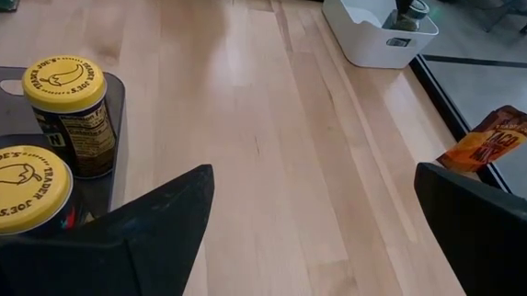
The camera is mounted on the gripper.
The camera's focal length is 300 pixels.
[request] In a Cartesian frame with y pointing up over the image, would subtracting the y of the yellow-lidded spice jar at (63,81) from the y of the yellow lid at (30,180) give a positive or negative number?
[reply] Negative
[request] A stop to keep the yellow-lidded spice jar from being shoved away by the gripper should go on which side of the yellow-lidded spice jar, left or right, in the camera's view?
[reply] Left
[request] Should someone behind the camera, looking the same way, grab the yellow-lidded spice jar with their left or right hand to avoid reaching across their body?
[reply] Left
[request] After exchanging the two side halves of this picture, would the left half contain the yellow lid?
[reply] No
